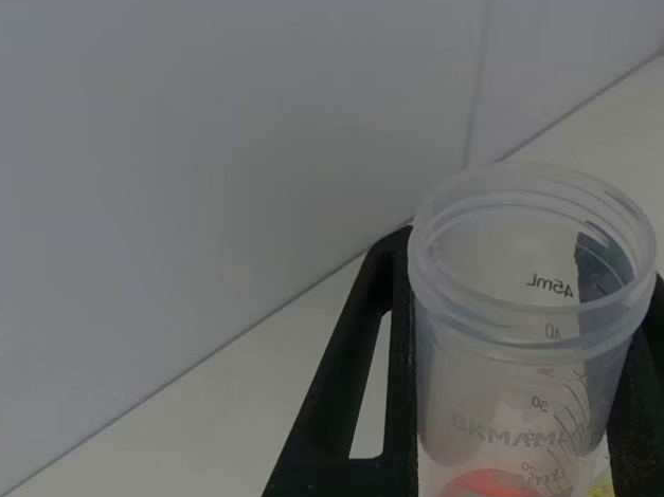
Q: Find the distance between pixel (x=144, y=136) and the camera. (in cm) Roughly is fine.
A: 33 cm.
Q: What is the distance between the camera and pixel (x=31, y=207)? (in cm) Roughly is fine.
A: Looks like 30 cm.
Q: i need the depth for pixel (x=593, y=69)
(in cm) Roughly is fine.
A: Close to 64 cm.
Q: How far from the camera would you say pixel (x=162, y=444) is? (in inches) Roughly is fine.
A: Approximately 16 in.
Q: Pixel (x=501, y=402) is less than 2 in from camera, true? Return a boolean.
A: False
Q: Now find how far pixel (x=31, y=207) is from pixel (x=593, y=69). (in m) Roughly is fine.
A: Roughly 0.53 m.
